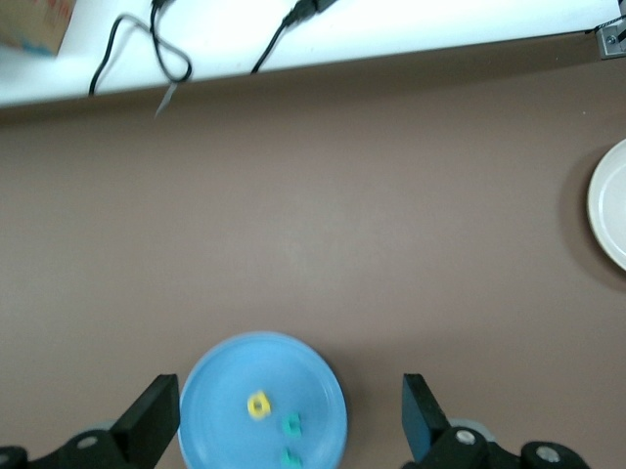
**left or right for the blue plate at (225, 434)**
Left, I think.

**how far forward along the tool axis is the blue plate relative to the finger tips
Give it in m.**
Around 0.271 m forward.

